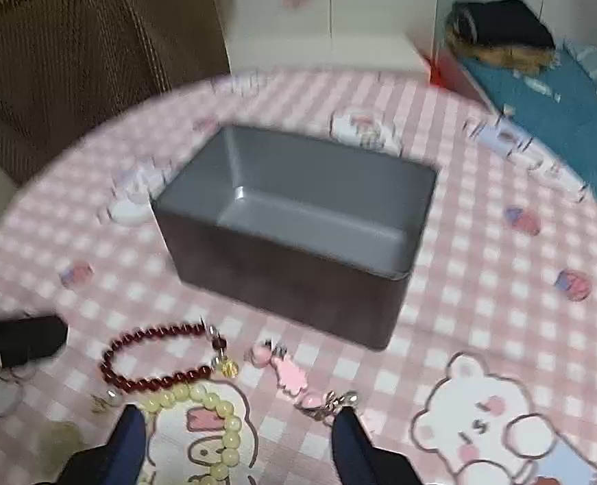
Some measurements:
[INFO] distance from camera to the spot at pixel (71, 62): 0.659 m
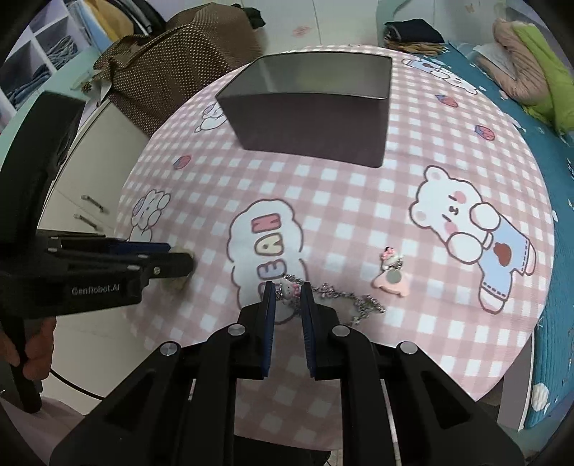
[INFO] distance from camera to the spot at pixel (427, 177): 0.153 m
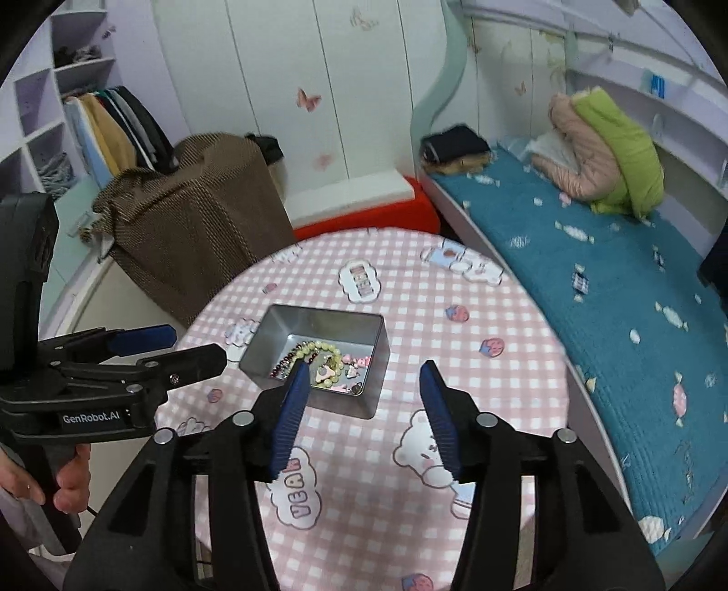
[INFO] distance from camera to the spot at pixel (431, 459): 0.238 m
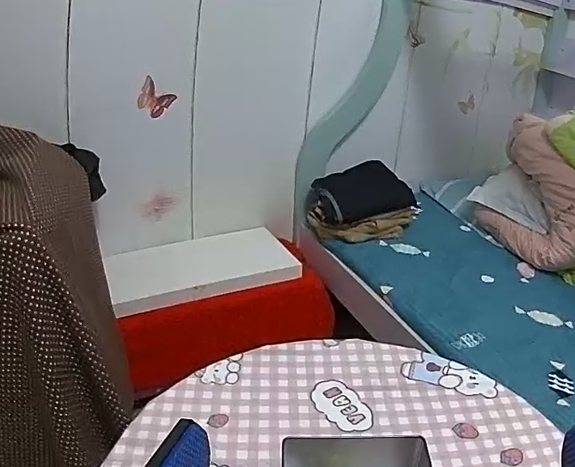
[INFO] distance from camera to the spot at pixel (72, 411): 0.831 m
